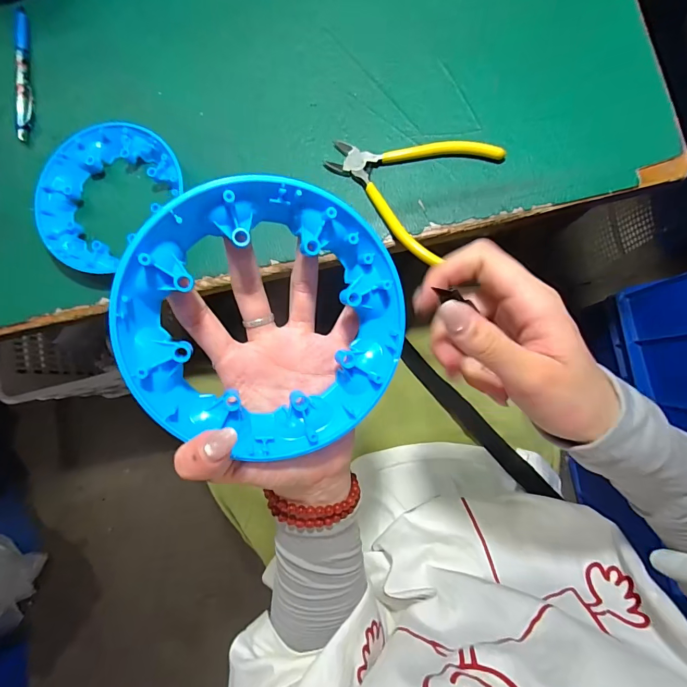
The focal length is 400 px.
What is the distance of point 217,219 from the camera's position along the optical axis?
0.613ft

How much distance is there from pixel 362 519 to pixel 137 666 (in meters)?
1.297

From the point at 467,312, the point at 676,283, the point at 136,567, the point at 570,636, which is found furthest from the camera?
the point at 136,567

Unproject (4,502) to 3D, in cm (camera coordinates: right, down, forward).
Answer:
(-94.5, 44.4, 110.8)

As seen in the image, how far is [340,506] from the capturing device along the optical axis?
0.818 ft

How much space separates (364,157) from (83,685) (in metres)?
1.701

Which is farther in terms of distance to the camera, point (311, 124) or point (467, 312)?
point (311, 124)

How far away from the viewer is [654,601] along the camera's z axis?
25.8 cm

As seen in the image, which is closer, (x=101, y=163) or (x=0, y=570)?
(x=101, y=163)

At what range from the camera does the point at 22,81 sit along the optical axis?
0.397 metres

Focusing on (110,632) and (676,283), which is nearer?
(676,283)

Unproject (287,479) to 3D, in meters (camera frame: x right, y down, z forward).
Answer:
(-0.030, 0.073, 0.214)

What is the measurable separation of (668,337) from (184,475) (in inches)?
28.08

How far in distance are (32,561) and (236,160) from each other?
1215 millimetres

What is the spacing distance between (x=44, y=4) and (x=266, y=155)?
299 mm

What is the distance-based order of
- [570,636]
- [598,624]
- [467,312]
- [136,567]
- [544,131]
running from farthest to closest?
[136,567] → [544,131] → [598,624] → [570,636] → [467,312]

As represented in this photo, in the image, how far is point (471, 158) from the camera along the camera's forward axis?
346 millimetres

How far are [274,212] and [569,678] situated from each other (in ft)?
0.956

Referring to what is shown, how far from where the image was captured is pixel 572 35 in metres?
0.346

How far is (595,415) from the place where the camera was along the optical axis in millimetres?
190

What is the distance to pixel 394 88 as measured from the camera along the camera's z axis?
363 mm

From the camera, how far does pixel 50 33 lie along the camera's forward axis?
0.407m

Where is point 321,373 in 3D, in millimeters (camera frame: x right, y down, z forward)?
(-13, 18, 231)
